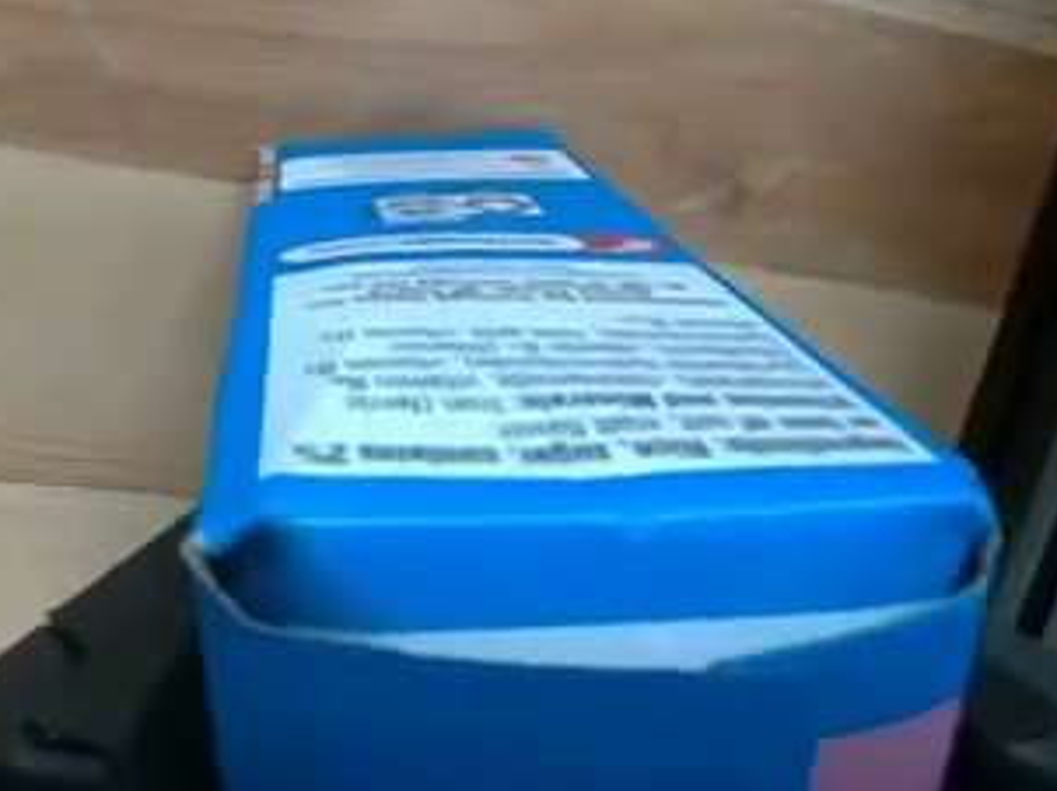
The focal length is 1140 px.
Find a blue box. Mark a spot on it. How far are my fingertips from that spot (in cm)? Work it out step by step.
Where the fingertips would meet: at (497, 528), depth: about 10.9 cm
Blue box: at (586, 554), depth: about 5.6 cm
Forward = object depth - fingertip depth = 5.6 - 10.9 = -5.3 cm
Right of the fingertips: about -0.1 cm
Down from the fingertips: about -0.8 cm
Straight-line distance = sqrt(forward^2 + right^2 + down^2) = sqrt((-5.3)^2 + (-0.1)^2 + (-0.8)^2) = 5.4 cm
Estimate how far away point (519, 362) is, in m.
0.07
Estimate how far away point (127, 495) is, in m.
0.18
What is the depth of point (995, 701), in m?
0.06
